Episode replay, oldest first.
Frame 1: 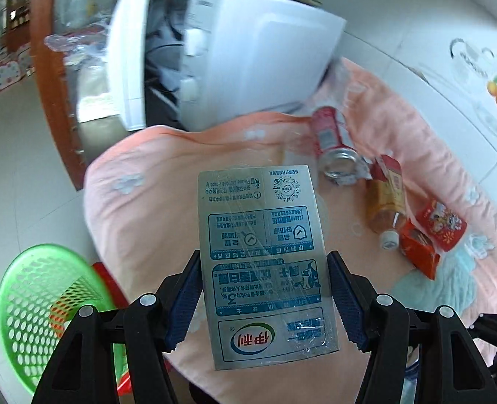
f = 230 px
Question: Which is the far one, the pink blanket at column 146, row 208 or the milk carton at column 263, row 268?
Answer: My answer is the pink blanket.

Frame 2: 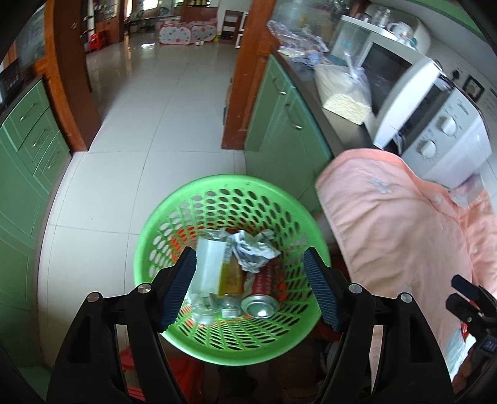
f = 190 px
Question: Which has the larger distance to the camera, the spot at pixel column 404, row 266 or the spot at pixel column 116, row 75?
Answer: That's the spot at pixel column 116, row 75.

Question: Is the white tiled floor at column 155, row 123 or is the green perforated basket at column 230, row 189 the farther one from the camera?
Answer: Looks like the white tiled floor.

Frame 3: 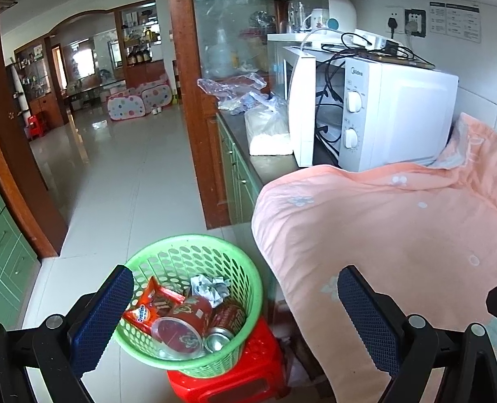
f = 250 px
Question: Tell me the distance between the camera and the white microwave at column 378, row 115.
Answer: 0.423m or so.

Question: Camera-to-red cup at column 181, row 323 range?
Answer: 0.384m, roughly.

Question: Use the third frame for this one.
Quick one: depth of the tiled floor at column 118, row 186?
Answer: The tiled floor at column 118, row 186 sits about 2.163m away.

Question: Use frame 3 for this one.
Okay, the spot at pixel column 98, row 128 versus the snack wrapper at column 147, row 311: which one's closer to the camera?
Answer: The closer one is the snack wrapper at column 147, row 311.

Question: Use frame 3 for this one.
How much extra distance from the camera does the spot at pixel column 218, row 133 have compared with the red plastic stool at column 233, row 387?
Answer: About 0.700m.

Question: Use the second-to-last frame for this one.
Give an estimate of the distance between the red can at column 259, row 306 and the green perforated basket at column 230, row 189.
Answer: About 0.210m, straight-line.

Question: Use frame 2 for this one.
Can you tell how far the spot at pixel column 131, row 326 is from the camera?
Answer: 0.049m or so.

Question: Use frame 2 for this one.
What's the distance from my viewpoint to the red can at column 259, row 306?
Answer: About 0.296m from the camera.

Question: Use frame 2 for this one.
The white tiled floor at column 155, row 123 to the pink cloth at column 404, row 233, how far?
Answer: Roughly 1.710m.

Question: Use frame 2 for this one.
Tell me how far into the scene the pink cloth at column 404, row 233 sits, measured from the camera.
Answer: 0.250m or so.

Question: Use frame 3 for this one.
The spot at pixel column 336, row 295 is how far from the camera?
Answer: I'd say 0.321m.

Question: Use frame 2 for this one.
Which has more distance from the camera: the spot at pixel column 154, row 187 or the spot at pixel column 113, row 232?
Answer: The spot at pixel column 154, row 187 lies farther out.

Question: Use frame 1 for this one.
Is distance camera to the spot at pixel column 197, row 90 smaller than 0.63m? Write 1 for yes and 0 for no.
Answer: 1

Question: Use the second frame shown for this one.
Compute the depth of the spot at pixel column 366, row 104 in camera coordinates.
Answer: The camera is 0.354m from the spot at pixel column 366, row 104.

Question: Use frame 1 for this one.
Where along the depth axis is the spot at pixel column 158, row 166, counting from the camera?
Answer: 0.338m, roughly.

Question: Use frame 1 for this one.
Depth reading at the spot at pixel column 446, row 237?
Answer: The depth is 0.341m.

